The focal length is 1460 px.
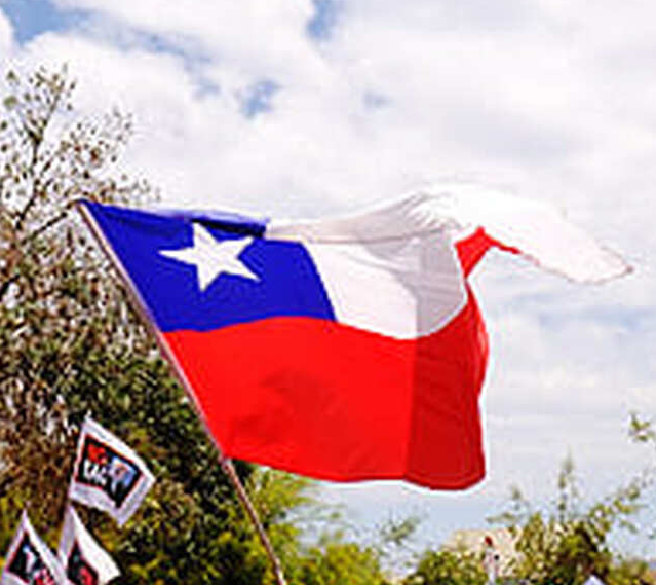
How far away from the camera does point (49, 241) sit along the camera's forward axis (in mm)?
32043

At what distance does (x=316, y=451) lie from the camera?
785 centimetres

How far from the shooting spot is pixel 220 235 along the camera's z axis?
8.41 metres

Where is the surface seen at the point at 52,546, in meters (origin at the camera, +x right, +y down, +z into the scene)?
(-6.14, 5.66, 32.78)

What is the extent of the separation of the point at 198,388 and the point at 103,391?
967 inches

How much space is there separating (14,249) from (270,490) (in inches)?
706

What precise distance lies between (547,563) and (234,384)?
158 feet

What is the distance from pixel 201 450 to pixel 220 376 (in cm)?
2705

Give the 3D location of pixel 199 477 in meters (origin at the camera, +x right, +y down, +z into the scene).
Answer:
(-3.08, 4.44, 35.14)

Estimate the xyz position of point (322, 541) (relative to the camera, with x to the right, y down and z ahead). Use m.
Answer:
(-0.17, 8.38, 49.26)

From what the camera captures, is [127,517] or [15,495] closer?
[127,517]

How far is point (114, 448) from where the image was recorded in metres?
14.6

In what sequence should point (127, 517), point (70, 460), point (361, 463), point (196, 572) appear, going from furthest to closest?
point (196, 572) → point (70, 460) → point (127, 517) → point (361, 463)

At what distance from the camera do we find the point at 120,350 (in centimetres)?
3279

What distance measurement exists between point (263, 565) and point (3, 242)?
571 inches

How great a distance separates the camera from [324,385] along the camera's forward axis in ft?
26.5

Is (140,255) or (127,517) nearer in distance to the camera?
(140,255)

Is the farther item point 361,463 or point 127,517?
point 127,517

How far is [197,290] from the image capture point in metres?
8.20

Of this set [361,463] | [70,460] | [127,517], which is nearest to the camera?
[361,463]

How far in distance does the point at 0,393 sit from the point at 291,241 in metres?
24.1

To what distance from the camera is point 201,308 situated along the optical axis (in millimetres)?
8142

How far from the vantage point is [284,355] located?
8134 millimetres
